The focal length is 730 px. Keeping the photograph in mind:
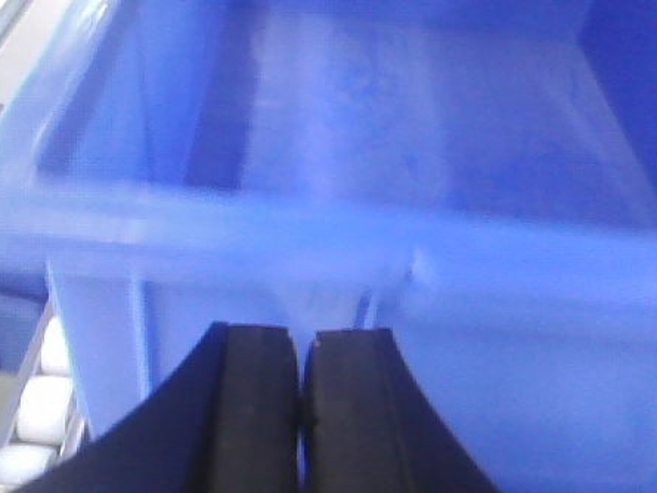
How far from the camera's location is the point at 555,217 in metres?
0.471

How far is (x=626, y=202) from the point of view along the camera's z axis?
1.609ft

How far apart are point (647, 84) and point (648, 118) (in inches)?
1.05

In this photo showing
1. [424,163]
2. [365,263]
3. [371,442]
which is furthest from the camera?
[424,163]

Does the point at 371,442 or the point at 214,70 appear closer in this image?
the point at 371,442

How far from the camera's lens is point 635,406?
25.5 cm

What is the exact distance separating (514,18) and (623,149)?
0.555 ft

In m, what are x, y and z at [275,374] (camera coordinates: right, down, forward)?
(-0.008, 0.018, 0.106)

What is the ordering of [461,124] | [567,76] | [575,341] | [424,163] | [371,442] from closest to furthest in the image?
[371,442] → [575,341] → [424,163] → [461,124] → [567,76]

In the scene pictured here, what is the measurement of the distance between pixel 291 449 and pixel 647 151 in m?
0.486

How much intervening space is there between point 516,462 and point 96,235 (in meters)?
0.180

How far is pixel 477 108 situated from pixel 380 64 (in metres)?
0.087

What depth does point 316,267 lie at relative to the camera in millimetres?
195

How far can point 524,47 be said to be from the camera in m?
0.630

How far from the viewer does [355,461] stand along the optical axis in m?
0.087

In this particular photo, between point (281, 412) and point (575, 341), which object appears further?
point (575, 341)

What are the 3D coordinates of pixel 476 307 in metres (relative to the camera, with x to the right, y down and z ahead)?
(0.039, 0.016, 0.198)

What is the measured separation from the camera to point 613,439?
10.65 inches

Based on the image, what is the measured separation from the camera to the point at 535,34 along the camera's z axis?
642mm

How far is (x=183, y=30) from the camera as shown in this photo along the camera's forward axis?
41.7cm

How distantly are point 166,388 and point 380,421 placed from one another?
0.028 m

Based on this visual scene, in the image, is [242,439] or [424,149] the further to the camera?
[424,149]

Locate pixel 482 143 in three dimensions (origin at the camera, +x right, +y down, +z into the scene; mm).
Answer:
(108, -73, 521)
